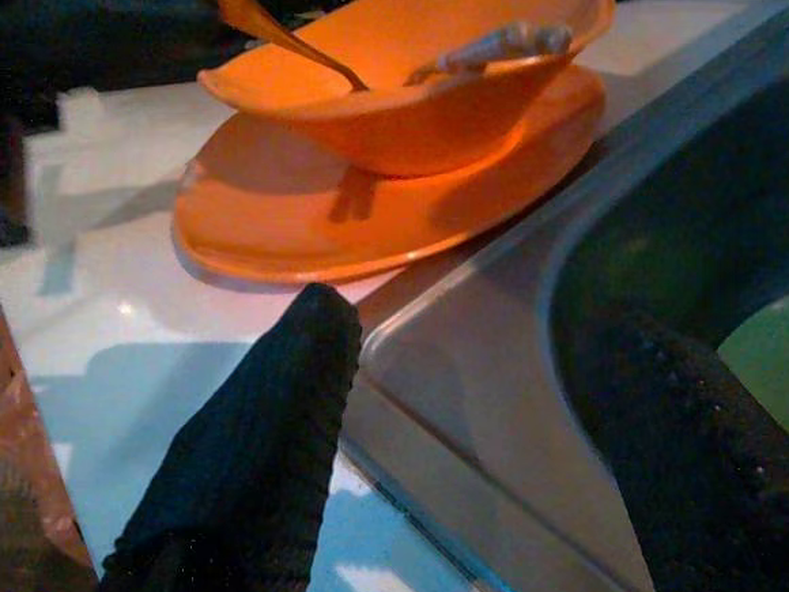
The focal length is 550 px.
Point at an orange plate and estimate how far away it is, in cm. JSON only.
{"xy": [274, 208], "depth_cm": 27.4}
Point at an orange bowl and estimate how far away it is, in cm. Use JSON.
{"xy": [440, 125], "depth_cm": 21.4}
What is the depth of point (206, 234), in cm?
25.5
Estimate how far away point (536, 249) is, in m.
0.216
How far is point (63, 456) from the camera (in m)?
0.182
